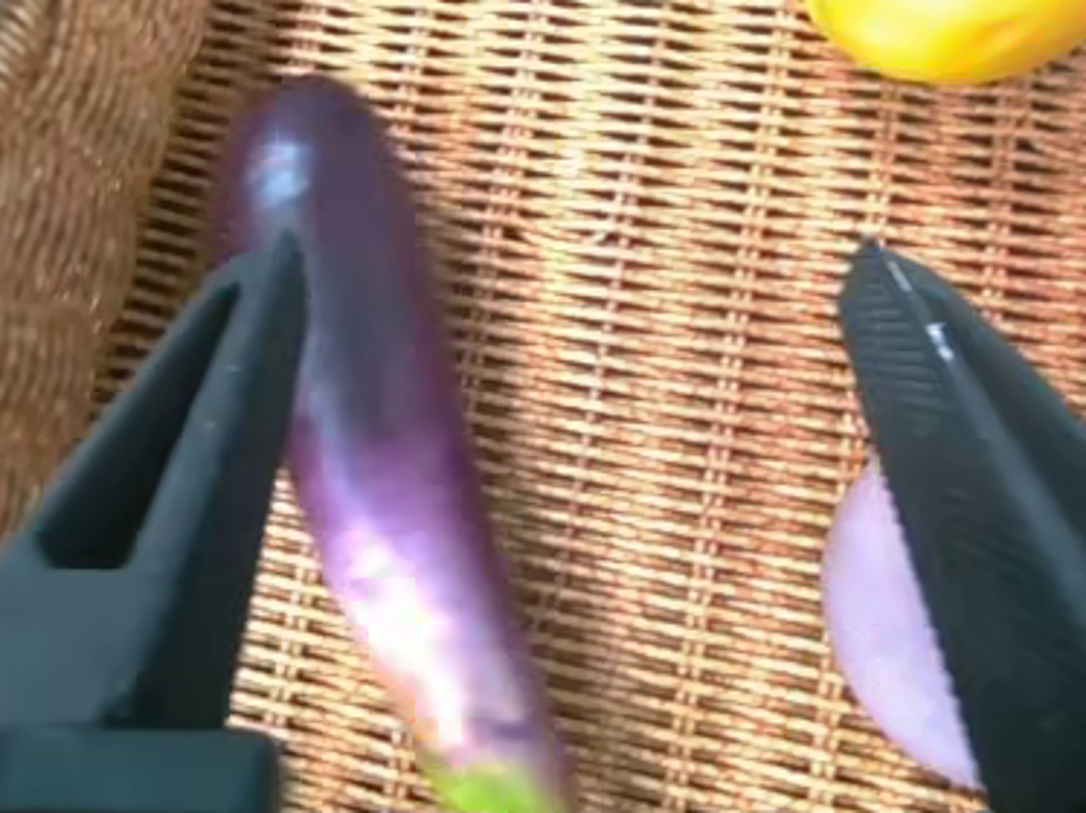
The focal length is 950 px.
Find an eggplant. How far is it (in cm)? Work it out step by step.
Pixel: (370, 428)
Endpoints: (293, 480), (464, 435)
Apparent size = sqrt((464 - 293)^2 + (480 - 435)^2) = 177 px
Physical size: about 3.5 cm
Distance = focal length * physical size / apparent size = 950 * 3.5 / 177 = 18.8 cm
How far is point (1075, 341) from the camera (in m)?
0.209
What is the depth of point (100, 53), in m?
0.201
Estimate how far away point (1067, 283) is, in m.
0.212
